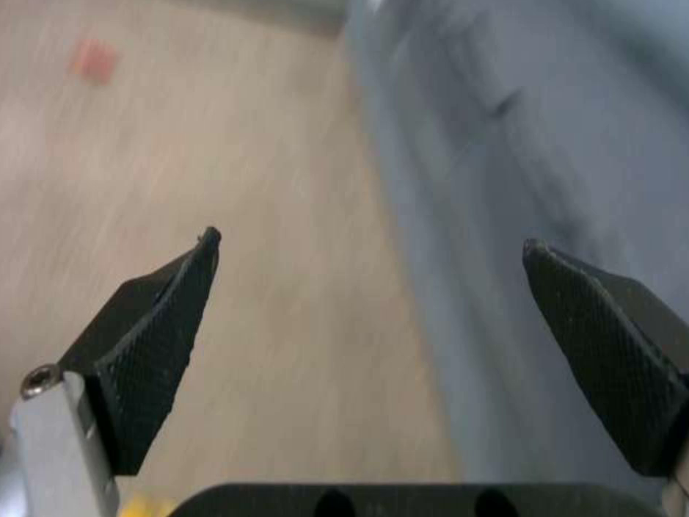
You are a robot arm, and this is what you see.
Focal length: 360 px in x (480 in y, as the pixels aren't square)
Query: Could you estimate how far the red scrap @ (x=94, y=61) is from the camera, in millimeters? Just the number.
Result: 557
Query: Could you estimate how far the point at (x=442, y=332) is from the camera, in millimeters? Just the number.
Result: 484
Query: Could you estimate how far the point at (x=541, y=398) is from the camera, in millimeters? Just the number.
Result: 318
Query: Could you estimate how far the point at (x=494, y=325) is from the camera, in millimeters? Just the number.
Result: 389
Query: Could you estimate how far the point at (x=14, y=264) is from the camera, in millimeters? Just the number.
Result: 394
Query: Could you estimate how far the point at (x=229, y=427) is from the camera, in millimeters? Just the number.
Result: 382
